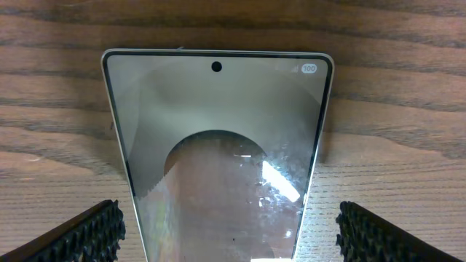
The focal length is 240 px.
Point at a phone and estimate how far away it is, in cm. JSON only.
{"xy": [219, 110], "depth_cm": 9.2}
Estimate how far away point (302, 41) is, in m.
0.08
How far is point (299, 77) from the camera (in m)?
0.09
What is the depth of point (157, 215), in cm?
11.6
